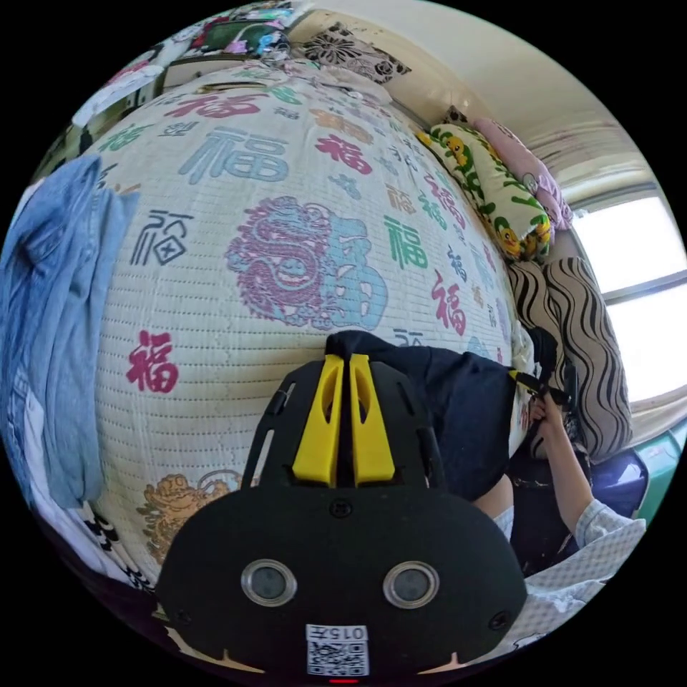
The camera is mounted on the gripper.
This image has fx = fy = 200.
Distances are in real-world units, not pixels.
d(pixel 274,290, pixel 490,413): 45.9 centimeters.
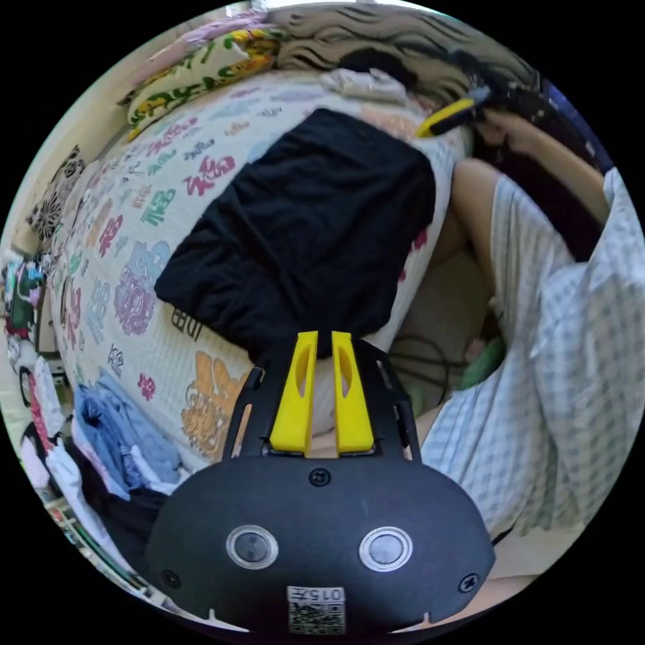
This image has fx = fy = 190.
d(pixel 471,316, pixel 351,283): 85.6 centimeters.
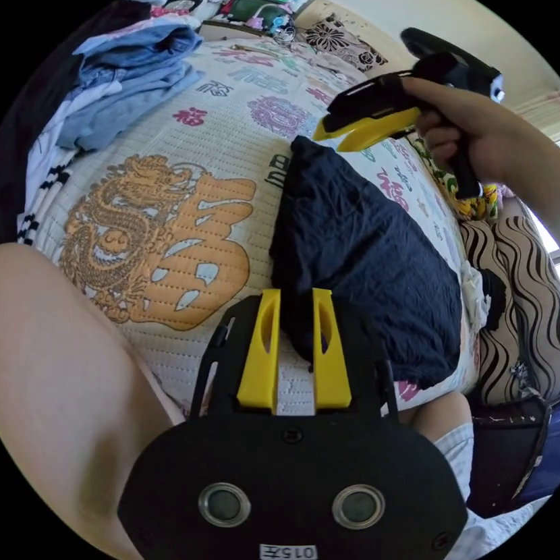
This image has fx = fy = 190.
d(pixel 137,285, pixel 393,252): 33.1 centimeters.
